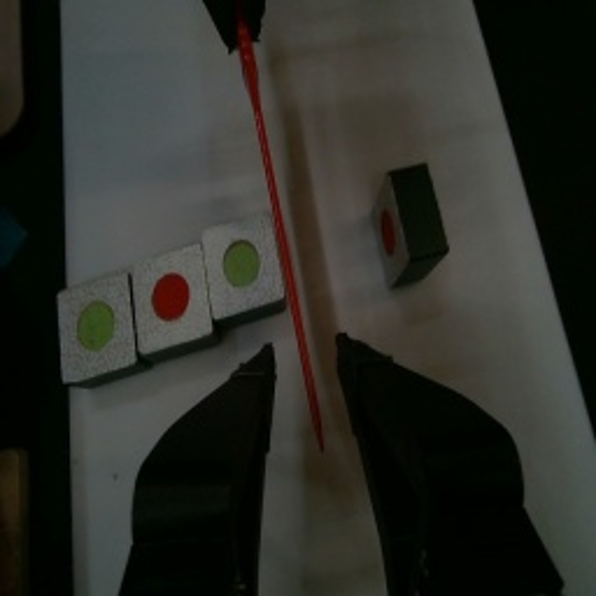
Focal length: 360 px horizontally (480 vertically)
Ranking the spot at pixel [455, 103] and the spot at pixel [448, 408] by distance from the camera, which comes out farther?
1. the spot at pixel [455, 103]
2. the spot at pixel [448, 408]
1
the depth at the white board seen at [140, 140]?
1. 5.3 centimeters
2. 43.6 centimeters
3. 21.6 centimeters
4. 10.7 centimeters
3
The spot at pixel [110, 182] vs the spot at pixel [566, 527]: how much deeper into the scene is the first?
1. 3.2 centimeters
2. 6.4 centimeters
1
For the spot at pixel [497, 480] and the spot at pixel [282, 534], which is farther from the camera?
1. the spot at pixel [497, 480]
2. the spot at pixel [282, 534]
2
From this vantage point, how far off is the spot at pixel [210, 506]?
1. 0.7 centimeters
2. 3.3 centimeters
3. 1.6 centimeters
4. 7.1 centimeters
4
